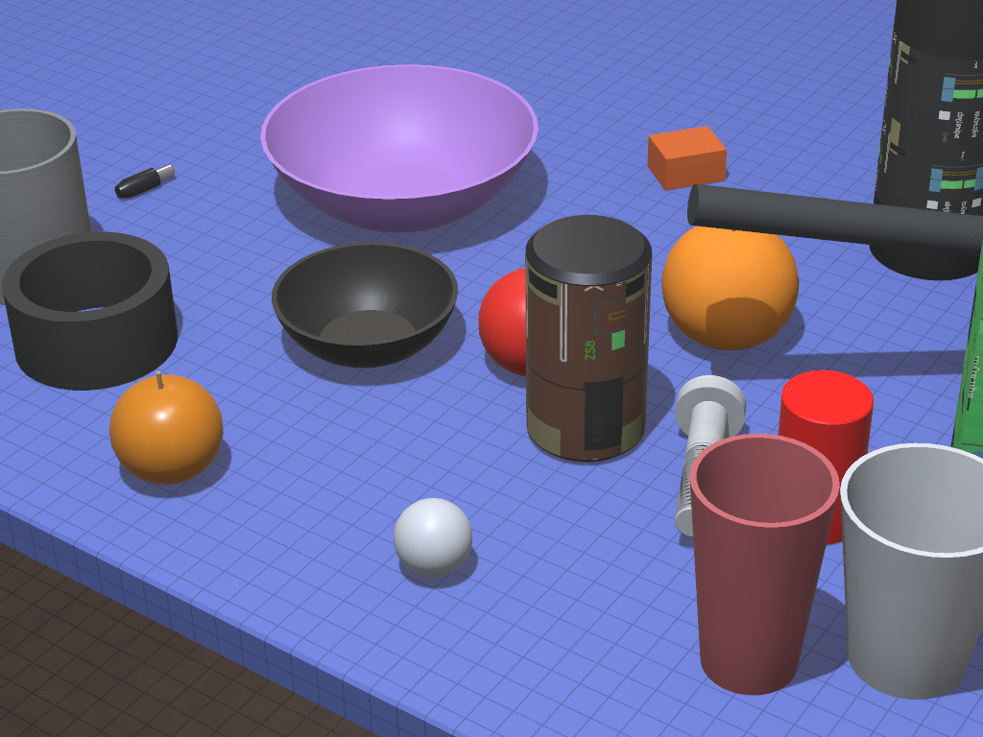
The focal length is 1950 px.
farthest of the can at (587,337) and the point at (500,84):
The point at (500,84).
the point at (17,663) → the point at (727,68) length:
34.6 inches.
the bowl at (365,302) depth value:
46.3 inches.
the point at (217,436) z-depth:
40.7 inches.
